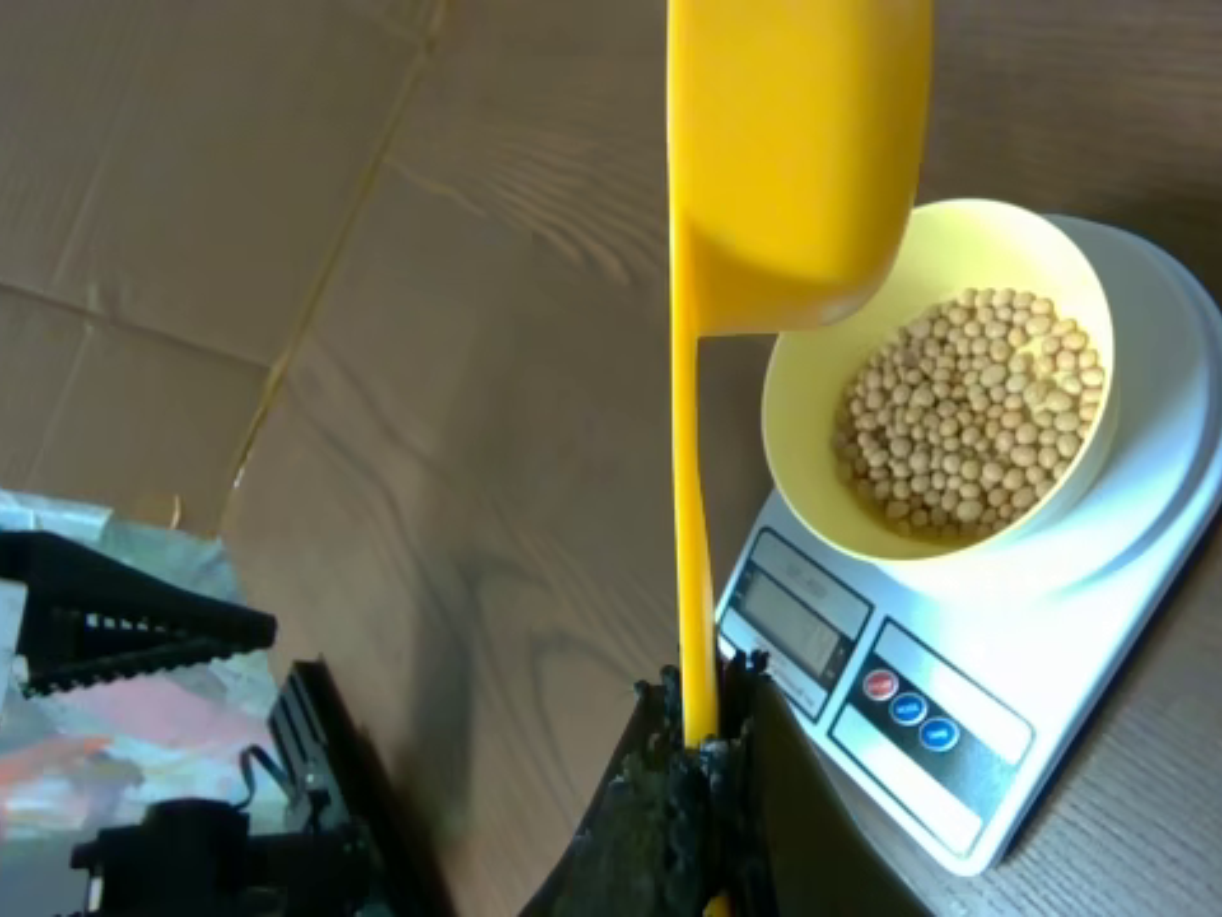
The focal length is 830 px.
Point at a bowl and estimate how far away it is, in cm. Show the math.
Location: (981, 243)
Opposite edges: (810, 529), (1090, 266)
Size in pixels = √((1090 − 810)² + (529 − 266)²) = 384 px
True size ≈ 11.6 cm
Depth = focal length × true size / size in pixels = 830 × 11.6 / 384 = 25.1 cm
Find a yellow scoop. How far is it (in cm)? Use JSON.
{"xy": [772, 154], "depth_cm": 10.5}
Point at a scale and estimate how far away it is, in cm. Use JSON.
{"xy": [940, 683], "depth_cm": 29.4}
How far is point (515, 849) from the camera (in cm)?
45.6
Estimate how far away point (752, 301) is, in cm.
11.2
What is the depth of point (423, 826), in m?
0.520
